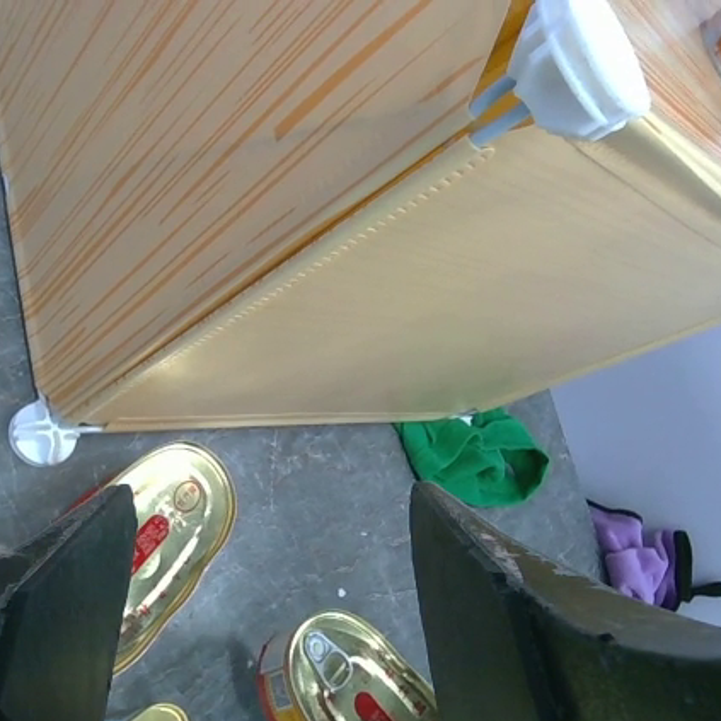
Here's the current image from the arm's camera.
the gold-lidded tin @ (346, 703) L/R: Right.
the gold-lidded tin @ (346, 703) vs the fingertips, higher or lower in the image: Lower.
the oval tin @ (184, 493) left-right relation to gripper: Left.
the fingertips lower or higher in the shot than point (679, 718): Higher.
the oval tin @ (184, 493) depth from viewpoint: 36 cm.
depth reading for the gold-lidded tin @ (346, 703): 34 cm.
